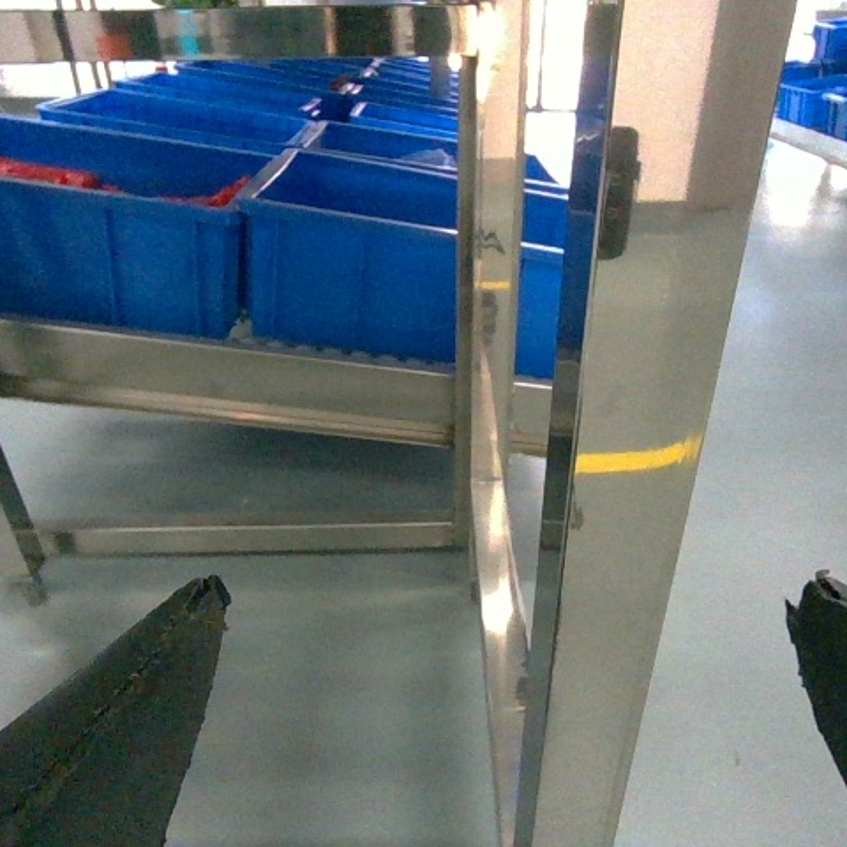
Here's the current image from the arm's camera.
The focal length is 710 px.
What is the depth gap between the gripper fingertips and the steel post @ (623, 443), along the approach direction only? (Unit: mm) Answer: 98 millimeters along the approach axis.
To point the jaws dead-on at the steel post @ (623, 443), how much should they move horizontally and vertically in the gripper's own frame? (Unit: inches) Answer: You'd move 1.6 inches right and 1.3 inches down.
